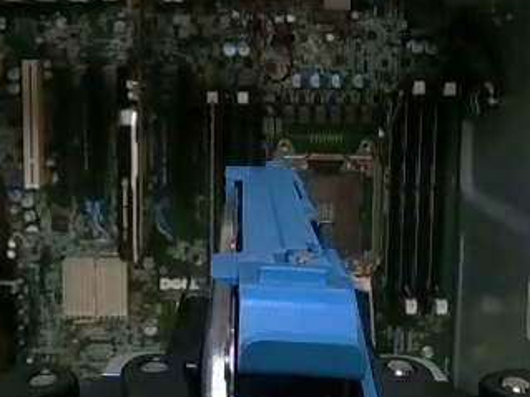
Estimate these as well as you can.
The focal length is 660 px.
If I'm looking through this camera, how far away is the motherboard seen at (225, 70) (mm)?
445 mm.
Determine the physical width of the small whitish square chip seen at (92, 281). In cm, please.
4.4 cm.
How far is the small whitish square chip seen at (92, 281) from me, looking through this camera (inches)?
17.9 in.
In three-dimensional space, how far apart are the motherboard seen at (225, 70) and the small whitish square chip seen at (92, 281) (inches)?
6.8 in.
